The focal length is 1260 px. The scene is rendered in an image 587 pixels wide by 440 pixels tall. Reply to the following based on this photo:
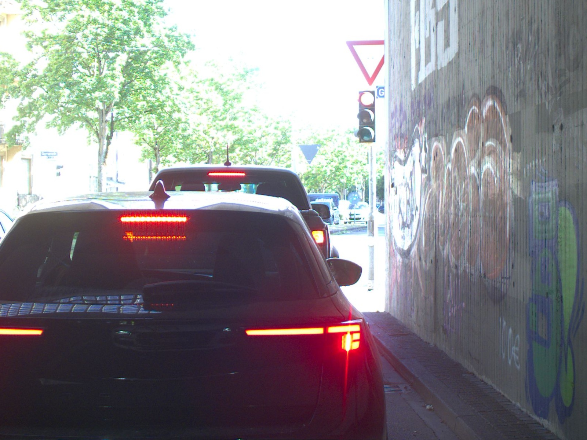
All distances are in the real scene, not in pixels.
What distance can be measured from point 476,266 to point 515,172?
1.56 meters

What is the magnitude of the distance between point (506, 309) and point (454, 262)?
233 cm

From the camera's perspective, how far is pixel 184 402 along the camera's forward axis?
431 centimetres

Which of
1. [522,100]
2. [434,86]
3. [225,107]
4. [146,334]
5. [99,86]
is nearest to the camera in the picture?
[146,334]

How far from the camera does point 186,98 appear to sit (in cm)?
5791

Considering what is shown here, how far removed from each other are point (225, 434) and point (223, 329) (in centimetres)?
35

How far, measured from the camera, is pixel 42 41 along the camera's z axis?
56848 millimetres

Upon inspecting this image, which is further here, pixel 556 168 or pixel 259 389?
pixel 556 168

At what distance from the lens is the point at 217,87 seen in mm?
66959

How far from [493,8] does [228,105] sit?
188 feet

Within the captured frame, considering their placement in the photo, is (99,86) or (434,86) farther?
(99,86)

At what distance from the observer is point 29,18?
6386 cm

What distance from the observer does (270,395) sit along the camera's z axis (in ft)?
14.3

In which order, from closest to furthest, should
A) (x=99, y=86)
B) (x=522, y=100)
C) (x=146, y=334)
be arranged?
(x=146, y=334), (x=522, y=100), (x=99, y=86)

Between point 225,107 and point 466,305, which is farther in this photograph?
point 225,107

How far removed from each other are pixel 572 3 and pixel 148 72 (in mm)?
50634

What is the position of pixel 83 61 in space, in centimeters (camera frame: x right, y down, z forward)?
(-909, -681, 5411)

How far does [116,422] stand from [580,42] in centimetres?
403

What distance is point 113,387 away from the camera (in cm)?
428

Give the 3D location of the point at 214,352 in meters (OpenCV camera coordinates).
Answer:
(-0.27, 0.45, 4.29)

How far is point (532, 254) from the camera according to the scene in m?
8.33

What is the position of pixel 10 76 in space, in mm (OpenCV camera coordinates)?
(-12647, -6368, 55922)

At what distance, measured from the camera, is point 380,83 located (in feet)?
64.6
